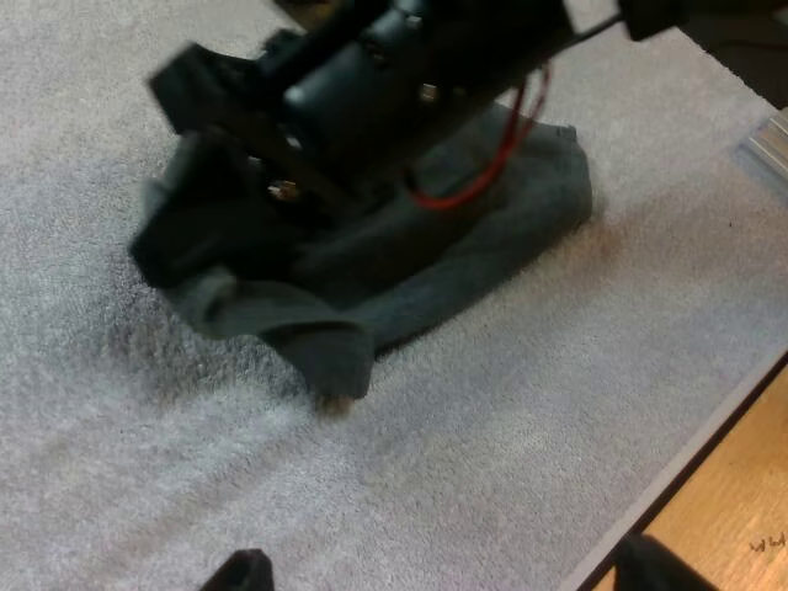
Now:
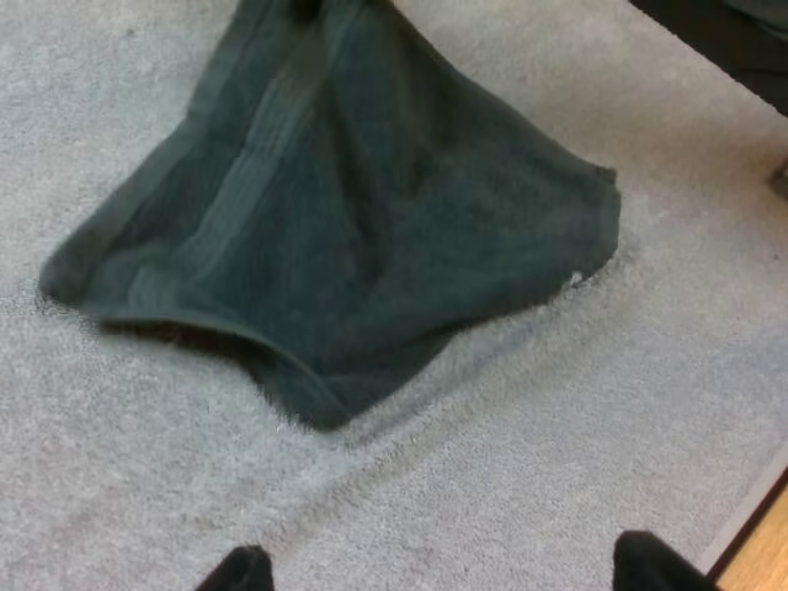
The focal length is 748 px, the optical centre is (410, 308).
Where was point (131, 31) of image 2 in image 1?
out of view
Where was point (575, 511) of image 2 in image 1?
[522, 455]
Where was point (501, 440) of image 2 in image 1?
[457, 388]
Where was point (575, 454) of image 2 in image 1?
[525, 403]
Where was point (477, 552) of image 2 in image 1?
[429, 489]
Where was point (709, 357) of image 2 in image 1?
[659, 317]
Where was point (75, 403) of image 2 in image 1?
[53, 341]
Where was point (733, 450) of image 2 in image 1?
[674, 403]
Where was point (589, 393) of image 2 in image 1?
[542, 347]
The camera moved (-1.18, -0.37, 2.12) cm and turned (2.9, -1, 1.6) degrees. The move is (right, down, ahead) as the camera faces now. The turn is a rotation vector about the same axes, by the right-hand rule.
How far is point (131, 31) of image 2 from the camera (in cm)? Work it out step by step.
Match in image 1: out of view, so can't triangulate
Estimated depth ≈ 46.8 cm
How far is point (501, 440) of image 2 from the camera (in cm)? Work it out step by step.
Match in image 1: (457, 388)
Lens distortion: small
Corrected for the turn = (457, 388) rotated by (-2.9, 1, -1.6) degrees = (473, 425)
Shift in x = 473 − 501 = -28 px
Pixels from centre = 473 − 410 = 63 px
Depth = (focal length × move right − pixels from centre × move ahead) ÷ shift = (748 × (-1.18) − 63 × 2.12) ÷ (-28) = (-882.64 − 133.56) ÷ (-28) = -1016.2 ÷ (-28) = 36.3 cm
